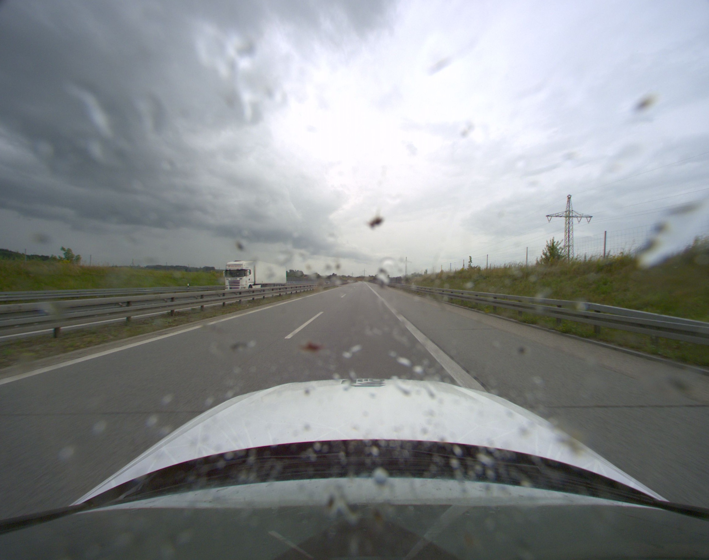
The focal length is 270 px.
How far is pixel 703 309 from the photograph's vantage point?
20.0ft

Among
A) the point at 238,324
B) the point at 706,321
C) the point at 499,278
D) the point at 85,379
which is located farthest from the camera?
the point at 499,278

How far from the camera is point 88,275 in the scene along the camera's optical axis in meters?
24.8

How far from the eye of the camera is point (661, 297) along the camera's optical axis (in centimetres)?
721

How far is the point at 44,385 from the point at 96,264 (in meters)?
31.4

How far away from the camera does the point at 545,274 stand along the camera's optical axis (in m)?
13.8

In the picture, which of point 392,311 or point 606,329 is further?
point 392,311

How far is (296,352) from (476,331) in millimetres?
5054

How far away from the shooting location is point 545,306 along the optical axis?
1022 centimetres

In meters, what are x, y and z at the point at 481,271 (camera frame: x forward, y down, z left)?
(21.84, -0.53, -10.08)

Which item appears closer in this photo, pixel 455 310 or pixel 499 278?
pixel 455 310

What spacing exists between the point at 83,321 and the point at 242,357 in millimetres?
5253

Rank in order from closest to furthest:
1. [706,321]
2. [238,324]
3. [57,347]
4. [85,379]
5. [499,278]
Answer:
1. [85,379]
2. [706,321]
3. [57,347]
4. [238,324]
5. [499,278]

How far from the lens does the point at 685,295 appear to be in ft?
22.3

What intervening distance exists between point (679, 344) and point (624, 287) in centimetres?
444

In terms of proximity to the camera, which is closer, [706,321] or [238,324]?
[706,321]

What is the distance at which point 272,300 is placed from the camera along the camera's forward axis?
20.0m

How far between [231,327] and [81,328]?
13.3 feet

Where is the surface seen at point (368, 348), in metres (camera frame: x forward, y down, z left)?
(5.98, 1.56, -0.19)

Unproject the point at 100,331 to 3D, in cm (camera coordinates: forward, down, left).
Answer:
(761, 151, 742)

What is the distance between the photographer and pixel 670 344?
5527mm

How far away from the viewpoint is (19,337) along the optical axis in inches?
261

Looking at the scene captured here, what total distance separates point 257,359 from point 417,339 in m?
3.91
